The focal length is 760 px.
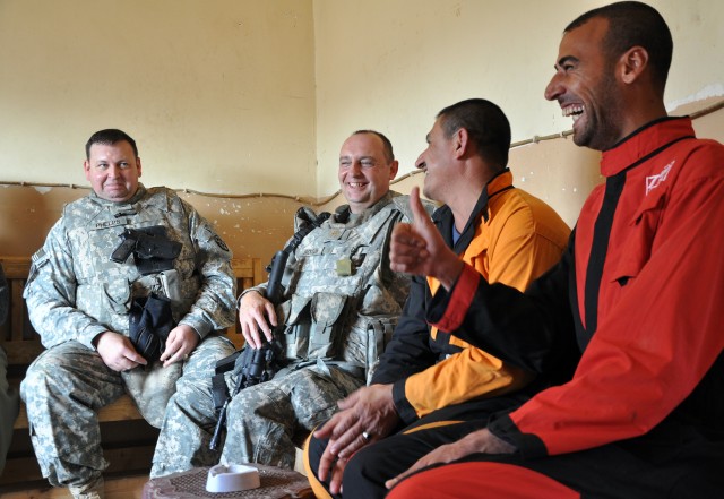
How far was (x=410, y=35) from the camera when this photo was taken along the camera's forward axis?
3.81m

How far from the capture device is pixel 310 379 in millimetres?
2588

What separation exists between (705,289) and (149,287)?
274 centimetres

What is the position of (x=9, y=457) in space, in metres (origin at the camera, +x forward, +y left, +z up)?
(3.79, 1.75, -1.04)

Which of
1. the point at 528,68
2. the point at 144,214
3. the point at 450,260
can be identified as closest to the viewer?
the point at 450,260

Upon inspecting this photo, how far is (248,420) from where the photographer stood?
99.5 inches

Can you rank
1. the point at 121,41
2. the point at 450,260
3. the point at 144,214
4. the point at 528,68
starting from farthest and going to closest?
the point at 121,41, the point at 144,214, the point at 528,68, the point at 450,260

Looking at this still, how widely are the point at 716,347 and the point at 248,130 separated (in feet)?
13.2

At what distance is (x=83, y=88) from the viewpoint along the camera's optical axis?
4520 mm

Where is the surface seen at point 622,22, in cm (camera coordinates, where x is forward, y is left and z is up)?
(155, -53, 46)

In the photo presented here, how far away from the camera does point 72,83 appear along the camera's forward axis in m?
4.50

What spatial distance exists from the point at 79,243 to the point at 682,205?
9.74 feet

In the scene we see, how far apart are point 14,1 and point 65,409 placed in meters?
2.53

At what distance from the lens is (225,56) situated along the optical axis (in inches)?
192

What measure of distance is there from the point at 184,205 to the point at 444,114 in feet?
6.74

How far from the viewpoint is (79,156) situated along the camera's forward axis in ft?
14.7

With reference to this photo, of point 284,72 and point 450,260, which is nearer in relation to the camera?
point 450,260

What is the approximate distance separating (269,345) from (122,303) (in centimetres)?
93

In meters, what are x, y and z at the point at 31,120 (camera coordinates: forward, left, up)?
(4.39, 1.91, 0.74)

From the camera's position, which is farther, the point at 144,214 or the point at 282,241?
the point at 282,241

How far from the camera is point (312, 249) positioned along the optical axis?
301 centimetres

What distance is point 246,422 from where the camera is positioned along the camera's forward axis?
2.53 m

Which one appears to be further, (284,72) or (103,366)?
(284,72)
